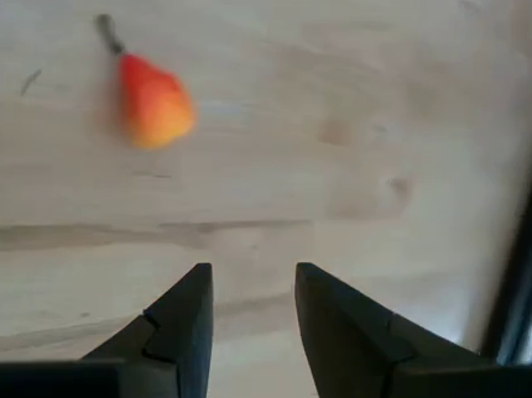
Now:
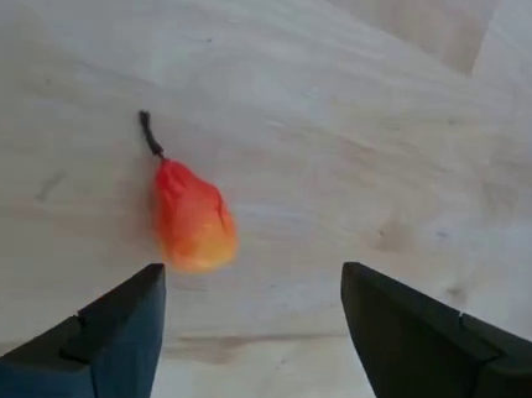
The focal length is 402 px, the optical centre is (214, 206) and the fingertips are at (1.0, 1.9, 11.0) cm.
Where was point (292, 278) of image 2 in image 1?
[252, 168]
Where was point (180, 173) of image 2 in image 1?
[140, 64]
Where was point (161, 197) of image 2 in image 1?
[127, 86]
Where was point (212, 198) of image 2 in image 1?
[169, 82]
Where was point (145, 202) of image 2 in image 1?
[114, 96]
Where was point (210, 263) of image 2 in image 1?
[170, 136]
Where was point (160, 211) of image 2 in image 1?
[127, 99]
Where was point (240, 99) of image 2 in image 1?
[188, 4]
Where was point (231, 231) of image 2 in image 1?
[187, 106]
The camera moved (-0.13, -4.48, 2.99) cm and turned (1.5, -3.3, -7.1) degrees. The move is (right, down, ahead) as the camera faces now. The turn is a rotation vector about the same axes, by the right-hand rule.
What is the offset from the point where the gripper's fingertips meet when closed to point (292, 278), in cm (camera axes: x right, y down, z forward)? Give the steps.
In image 1: (252, 168)
Lens distortion: small
Corrected for the turn = (252, 168) rotated by (-1.5, 3.3, 7.1) degrees = (279, 185)
Parallax in y = 185 − 278 = -93 px
Pixels from centre = 185 − 206 = -21 px
Depth = (focal length × move down − pixels from centre × move ahead) ÷ parallax = (402 × (-4.48) − (-21) × 2.99) ÷ (-93) = (-1800.96 − (-62.79)) ÷ (-93) = -1738.17 ÷ (-93) = 18.7 cm
Right of the camera = (x − centre x) × depth ÷ focal length = (292 − 214) × 18.7 ÷ 402 = 3.6 cm
Down from the camera = (y − centre y) × depth ÷ focal length = (278 − 206) × 18.7 ÷ 402 = 3.3 cm
Offset = (right, down, depth) − fingertips = (3.6, 3.3, 18.7) − (1.0, 1.9, 11.0) = (2.6, 1.4, 7.7) cm
If I closed now, would that point be between the fingertips? no
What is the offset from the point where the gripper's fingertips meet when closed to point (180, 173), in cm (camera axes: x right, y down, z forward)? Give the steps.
In image 1: (140, 64)
Lens distortion: small
Corrected for the turn = (140, 64) rotated by (-1.5, 3.3, 7.1) degrees = (181, 70)
Parallax in y = 70 − 173 = -103 px
Pixels from centre = 70 − 206 = -136 px
Depth = (focal length × move down − pixels from centre × move ahead) ÷ parallax = (402 × (-4.48) − (-136) × 2.99) ÷ (-103) = (-1800.96 − (-406.64)) ÷ (-103) = -1394.32 ÷ (-103) = 13.5 cm
Right of the camera = (x − centre x) × depth ÷ focal length = (180 − 214) × 13.5 ÷ 402 = -1.1 cm
Down from the camera = (y − centre y) × depth ÷ focal length = (173 − 206) × 13.5 ÷ 402 = -1.1 cm
Offset = (right, down, depth) − fingertips = (-1.1, -1.1, 13.5) − (1.0, 1.9, 11.0) = (-2.1, -3.0, 2.5) cm
If I closed now, would that point be between the fingertips? no
